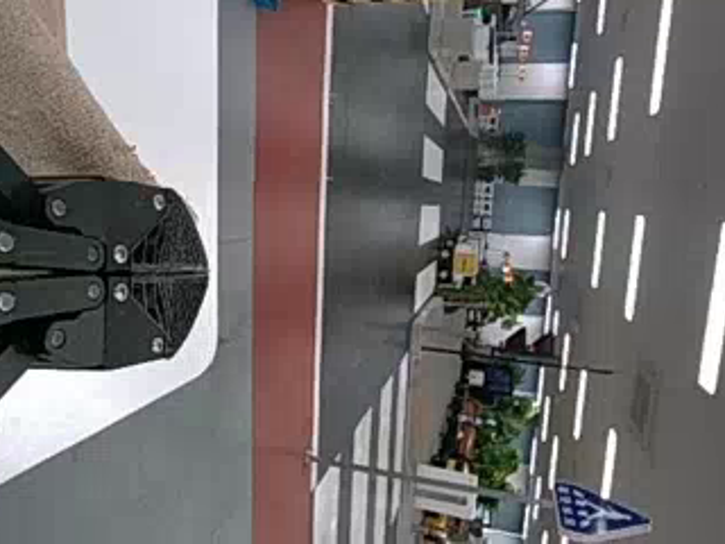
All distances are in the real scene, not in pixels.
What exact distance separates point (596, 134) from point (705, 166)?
18.056 feet

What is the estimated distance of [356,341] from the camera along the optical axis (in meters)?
4.185

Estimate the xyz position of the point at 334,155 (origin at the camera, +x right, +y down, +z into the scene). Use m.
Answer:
(-0.188, -0.781, 3.293)

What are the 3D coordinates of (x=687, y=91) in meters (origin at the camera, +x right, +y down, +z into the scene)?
(3.102, -1.720, 4.584)

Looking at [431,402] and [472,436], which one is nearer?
[431,402]

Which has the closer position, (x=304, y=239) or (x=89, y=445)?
(x=89, y=445)

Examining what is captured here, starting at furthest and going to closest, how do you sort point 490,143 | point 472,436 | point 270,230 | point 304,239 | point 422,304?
point 490,143 > point 472,436 > point 422,304 > point 304,239 > point 270,230

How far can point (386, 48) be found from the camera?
4329mm

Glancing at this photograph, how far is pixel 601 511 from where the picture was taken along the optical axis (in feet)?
8.769

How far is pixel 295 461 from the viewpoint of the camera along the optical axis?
10.227 ft

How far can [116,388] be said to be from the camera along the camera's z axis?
0.426 m

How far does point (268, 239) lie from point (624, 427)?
17.016 ft

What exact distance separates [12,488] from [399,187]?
4.471 metres

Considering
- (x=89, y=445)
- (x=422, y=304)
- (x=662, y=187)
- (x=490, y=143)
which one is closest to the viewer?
(x=89, y=445)

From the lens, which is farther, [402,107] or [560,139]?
[560,139]

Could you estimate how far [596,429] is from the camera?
703.7 cm

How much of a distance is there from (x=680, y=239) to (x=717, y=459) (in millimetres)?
2009

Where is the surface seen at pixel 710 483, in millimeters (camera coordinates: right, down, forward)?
(2485, 1515, 3440)

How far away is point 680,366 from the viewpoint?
13.786 ft

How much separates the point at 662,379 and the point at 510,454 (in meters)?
6.725

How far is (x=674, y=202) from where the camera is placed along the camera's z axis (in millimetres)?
4740

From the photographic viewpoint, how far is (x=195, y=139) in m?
0.502

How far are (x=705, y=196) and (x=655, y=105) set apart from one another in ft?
6.877
